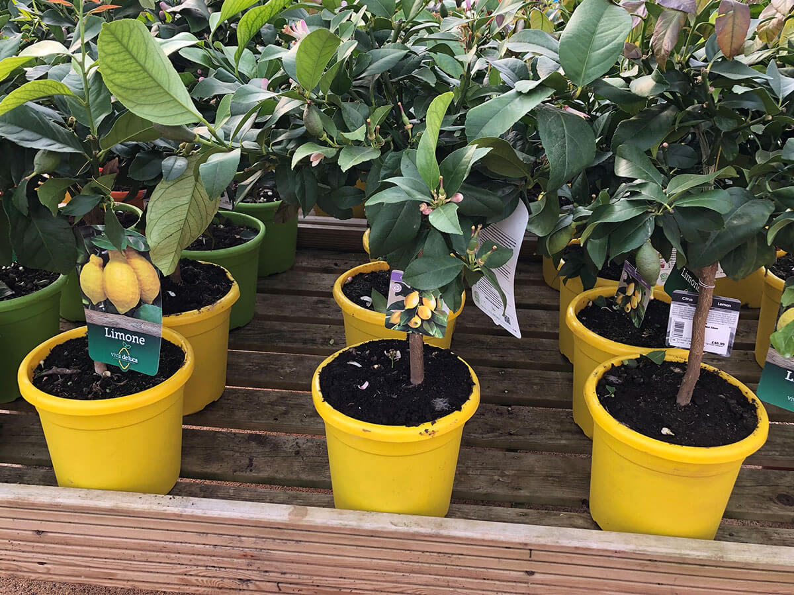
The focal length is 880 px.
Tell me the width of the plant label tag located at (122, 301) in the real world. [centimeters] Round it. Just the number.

9

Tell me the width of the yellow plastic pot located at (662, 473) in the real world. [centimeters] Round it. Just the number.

20

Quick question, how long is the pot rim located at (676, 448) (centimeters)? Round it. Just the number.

20

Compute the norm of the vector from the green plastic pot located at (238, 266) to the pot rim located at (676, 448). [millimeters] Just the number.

770

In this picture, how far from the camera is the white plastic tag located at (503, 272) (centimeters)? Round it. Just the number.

95

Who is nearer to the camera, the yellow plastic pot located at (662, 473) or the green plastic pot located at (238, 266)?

yellow plastic pot

